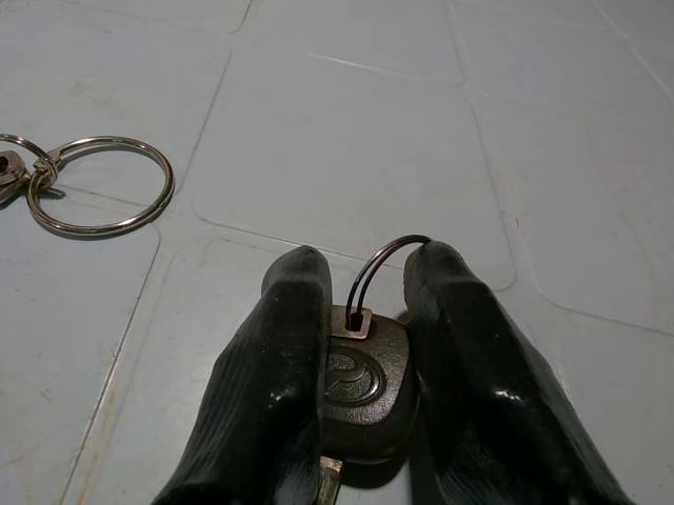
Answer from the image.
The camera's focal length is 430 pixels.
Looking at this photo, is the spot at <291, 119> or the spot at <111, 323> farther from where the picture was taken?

the spot at <291, 119>

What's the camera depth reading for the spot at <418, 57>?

22.2 cm

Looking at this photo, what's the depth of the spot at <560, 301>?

13.3 cm

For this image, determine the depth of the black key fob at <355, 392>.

8.7 cm

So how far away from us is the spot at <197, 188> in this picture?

14.0 cm

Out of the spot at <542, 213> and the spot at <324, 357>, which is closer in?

the spot at <324, 357>

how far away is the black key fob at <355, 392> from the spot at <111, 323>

6.5 cm

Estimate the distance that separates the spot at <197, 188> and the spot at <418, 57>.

14.4 cm

